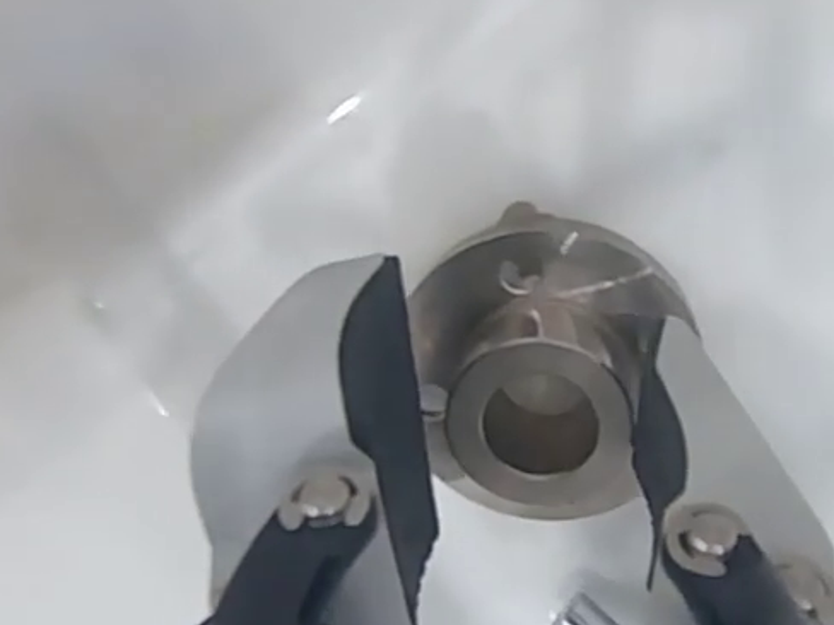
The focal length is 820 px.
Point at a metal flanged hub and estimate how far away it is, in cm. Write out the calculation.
Position in the image: (527, 316)
Endpoints: (487, 504), (581, 222)
Size in pixels = sqrt((581 - 487)^2 + (504 - 222)^2) = 297 px
Physical size: about 4.7 cm
Distance = focal length * physical size / size in pixels = 820 * 4.7 / 297 = 13.0 cm
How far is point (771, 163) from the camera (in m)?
0.128
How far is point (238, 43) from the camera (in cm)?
12.9
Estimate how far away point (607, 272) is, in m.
0.129
